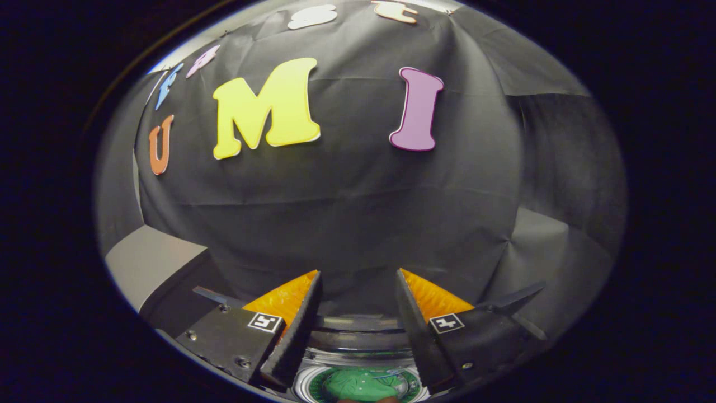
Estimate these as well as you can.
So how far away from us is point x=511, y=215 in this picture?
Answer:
42.5 cm
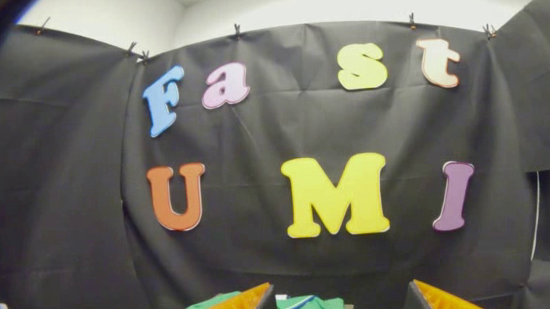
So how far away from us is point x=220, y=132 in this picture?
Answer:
97.7 cm
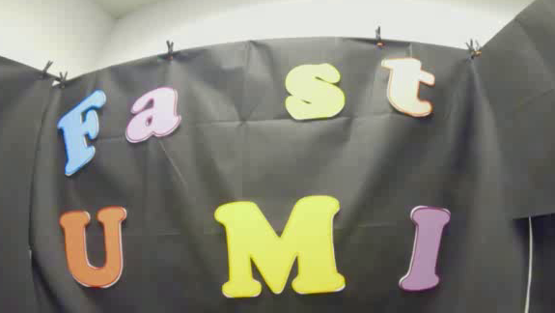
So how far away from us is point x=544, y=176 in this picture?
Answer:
61.9 cm
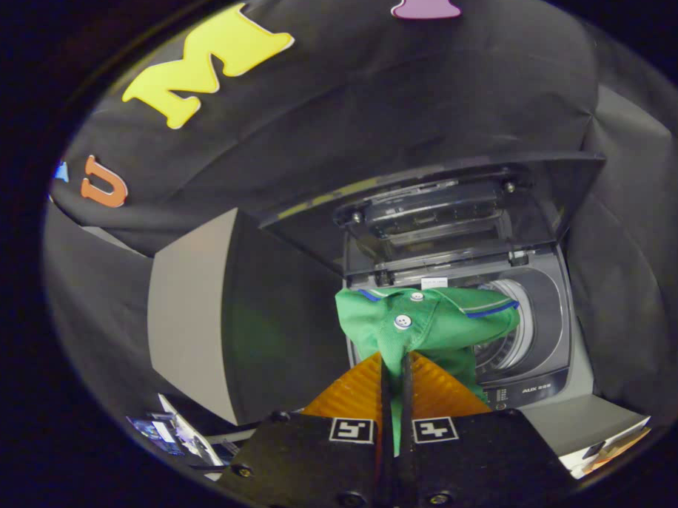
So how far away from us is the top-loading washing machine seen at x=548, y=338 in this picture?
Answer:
21.4 cm
